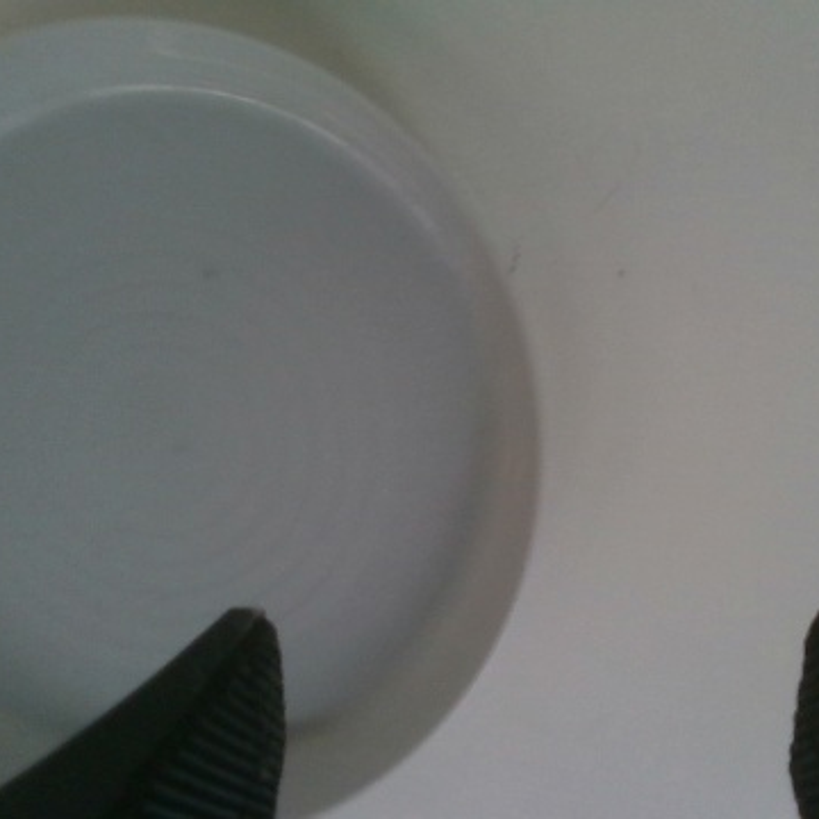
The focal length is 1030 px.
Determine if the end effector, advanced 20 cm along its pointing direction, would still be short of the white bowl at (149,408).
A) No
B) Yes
A
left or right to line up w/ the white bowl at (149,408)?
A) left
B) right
A
